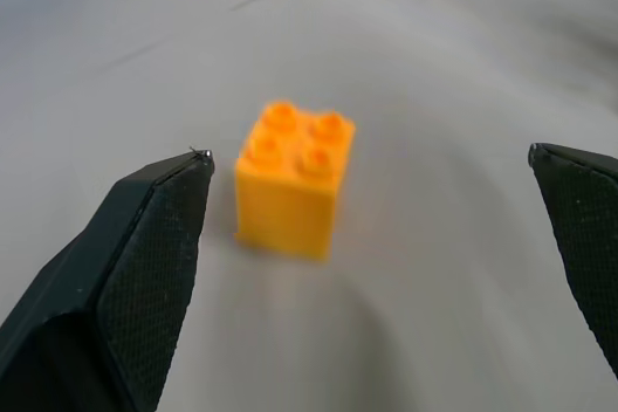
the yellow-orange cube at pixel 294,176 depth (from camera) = 13.2 cm
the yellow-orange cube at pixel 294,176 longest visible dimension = 4.6 cm
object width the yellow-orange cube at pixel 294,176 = 3.0 cm
